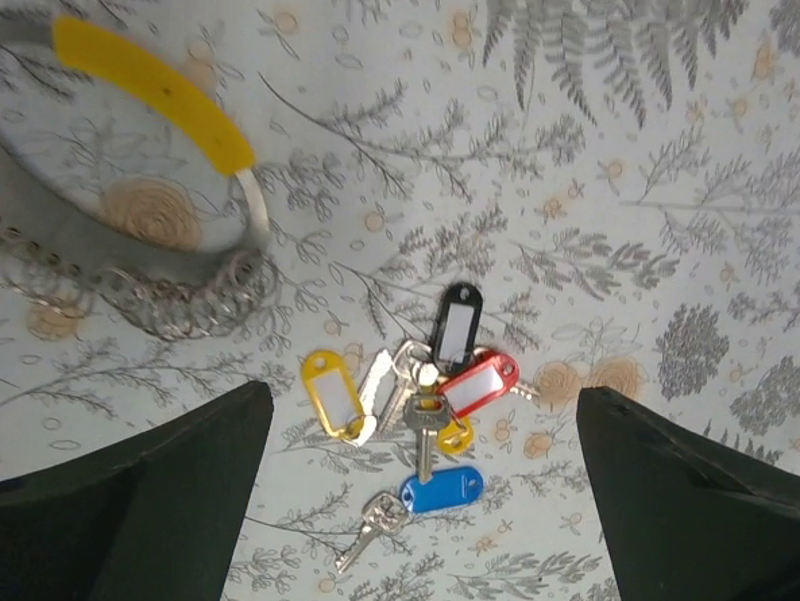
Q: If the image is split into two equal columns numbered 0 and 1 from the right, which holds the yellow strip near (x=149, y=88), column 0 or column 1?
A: Column 1.
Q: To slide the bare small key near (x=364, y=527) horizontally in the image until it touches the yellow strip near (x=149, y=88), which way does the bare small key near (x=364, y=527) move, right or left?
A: Left.
